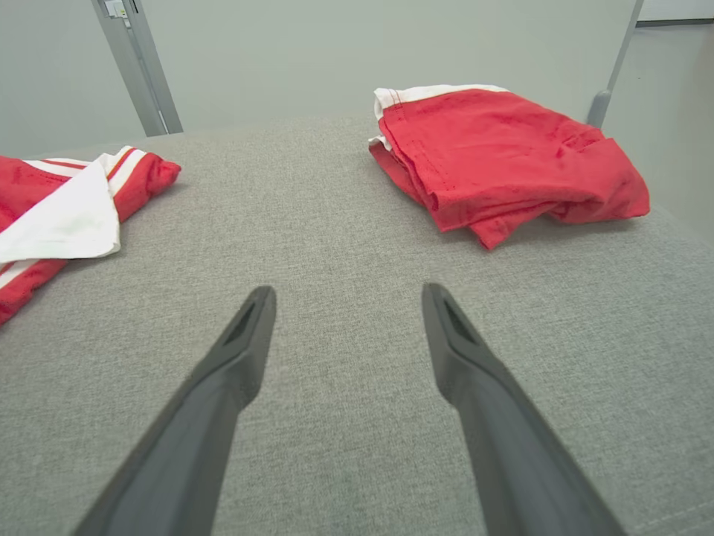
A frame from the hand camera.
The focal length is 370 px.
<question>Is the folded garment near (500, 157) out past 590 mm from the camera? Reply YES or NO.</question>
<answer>NO</answer>
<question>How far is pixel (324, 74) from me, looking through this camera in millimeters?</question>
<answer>~726 mm</answer>
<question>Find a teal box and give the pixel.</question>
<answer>I'd need a view that shows the teal box, and this one doesn't.</answer>
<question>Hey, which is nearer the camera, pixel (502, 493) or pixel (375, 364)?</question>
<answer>pixel (502, 493)</answer>
